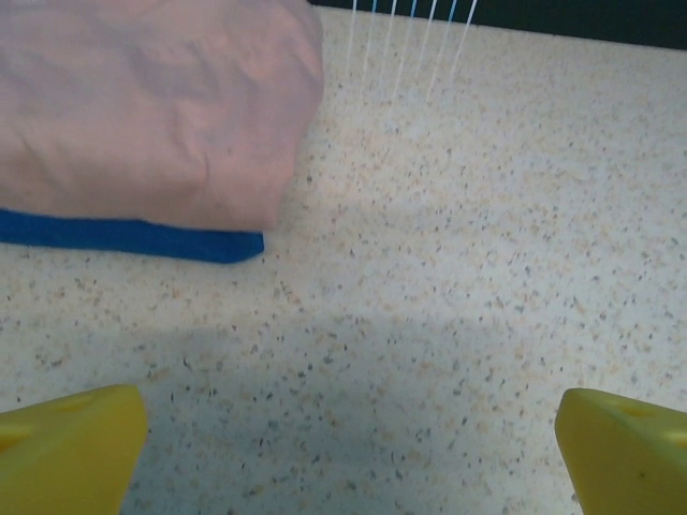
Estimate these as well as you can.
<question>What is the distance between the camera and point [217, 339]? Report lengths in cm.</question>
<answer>17.1 cm</answer>
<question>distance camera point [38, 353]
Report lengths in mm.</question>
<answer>159 mm</answer>
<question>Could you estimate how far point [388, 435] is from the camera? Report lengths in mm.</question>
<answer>154 mm</answer>
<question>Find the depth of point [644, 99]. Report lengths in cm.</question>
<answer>33.8 cm</answer>
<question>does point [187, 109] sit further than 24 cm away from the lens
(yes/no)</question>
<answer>No</answer>
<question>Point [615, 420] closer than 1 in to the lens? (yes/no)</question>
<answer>No</answer>
